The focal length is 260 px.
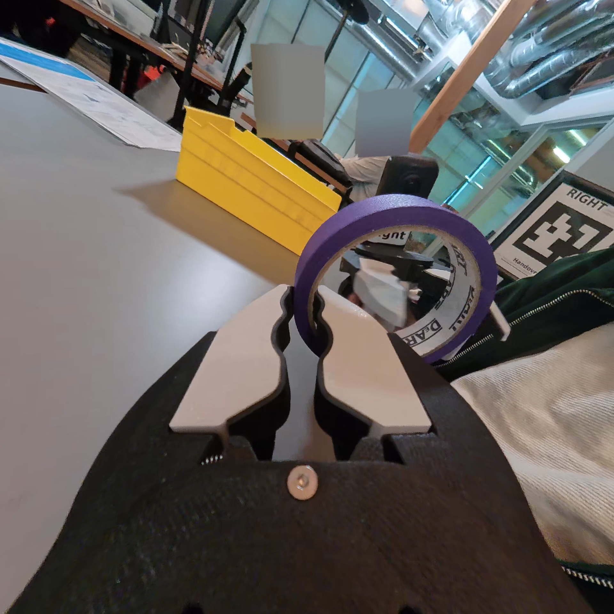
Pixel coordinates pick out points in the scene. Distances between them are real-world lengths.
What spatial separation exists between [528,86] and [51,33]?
433.2 cm

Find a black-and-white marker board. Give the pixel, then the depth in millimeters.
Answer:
[564, 232], 739 millimeters

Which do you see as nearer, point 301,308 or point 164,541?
point 164,541

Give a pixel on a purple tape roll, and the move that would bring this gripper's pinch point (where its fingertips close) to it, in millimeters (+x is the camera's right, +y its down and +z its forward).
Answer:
(392, 206), offset (35, -30, -44)

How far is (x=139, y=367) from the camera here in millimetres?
170

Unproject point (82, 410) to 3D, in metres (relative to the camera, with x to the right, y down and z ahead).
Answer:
(-0.120, 0.055, 0.138)

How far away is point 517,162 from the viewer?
10.554 ft

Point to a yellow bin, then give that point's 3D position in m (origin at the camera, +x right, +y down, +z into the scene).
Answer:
[246,179], at (-0.095, -0.198, 0.400)

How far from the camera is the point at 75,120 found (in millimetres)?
373

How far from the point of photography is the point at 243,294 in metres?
0.292

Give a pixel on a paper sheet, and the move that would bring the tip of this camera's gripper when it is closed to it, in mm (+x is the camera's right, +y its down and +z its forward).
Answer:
(99, 99), offset (-387, -379, 339)

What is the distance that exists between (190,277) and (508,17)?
3276mm

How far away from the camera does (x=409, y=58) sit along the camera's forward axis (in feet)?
14.922

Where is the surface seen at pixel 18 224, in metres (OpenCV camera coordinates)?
(-0.221, -0.063, 0.198)

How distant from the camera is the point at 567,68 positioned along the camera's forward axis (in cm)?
242.4

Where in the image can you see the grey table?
(99, 265)

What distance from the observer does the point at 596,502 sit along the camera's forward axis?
16.9 cm

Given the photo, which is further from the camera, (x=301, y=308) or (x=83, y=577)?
(x=301, y=308)

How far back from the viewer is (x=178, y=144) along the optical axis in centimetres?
54.9

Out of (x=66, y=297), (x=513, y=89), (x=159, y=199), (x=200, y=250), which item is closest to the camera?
(x=66, y=297)

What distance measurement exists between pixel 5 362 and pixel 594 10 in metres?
3.263

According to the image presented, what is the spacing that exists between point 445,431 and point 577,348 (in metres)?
0.297
